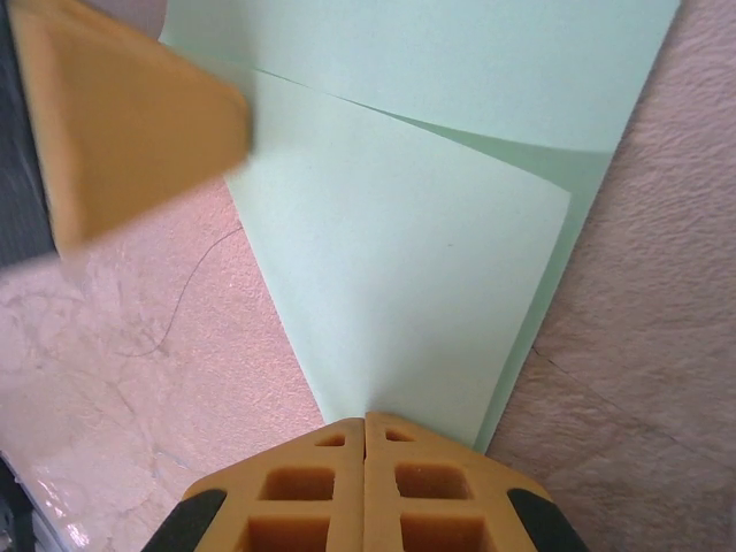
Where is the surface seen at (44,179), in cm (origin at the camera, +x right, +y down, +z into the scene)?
(-4.8, -1.4, 6.7)

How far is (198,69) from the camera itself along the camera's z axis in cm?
8.2

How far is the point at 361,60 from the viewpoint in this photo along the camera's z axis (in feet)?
0.250

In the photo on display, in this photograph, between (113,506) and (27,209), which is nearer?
(27,209)

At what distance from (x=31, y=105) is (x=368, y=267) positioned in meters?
0.056

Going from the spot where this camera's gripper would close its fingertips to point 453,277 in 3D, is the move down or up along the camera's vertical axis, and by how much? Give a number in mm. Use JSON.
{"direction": "up", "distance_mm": 33}

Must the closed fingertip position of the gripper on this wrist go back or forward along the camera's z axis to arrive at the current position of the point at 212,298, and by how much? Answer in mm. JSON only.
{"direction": "forward", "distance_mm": 23}

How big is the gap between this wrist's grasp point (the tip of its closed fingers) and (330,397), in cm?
1.2

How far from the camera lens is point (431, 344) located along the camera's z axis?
0.264ft

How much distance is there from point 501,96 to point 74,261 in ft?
0.521

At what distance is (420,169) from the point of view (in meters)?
0.074

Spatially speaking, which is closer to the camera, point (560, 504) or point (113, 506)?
point (560, 504)

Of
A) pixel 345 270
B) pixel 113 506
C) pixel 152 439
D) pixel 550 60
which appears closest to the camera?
pixel 550 60

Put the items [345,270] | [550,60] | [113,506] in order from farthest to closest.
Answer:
1. [113,506]
2. [345,270]
3. [550,60]

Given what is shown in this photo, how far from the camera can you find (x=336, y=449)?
76mm

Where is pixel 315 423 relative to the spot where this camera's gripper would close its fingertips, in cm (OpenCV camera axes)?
(-1.2, 0.1, 1.0)

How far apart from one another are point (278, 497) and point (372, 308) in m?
0.036

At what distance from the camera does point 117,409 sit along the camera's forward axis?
16.8 centimetres

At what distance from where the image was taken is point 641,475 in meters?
0.065

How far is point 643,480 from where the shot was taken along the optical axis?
6.5 cm

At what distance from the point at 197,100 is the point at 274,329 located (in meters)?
0.051

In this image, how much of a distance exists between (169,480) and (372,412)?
104 millimetres

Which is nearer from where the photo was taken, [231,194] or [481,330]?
[481,330]

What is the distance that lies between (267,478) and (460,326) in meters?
0.039

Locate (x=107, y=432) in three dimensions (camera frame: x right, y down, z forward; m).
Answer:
(-0.103, 0.064, 0.179)

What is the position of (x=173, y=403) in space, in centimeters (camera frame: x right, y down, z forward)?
(-6.0, 4.1, 14.2)

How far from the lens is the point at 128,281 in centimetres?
14.1
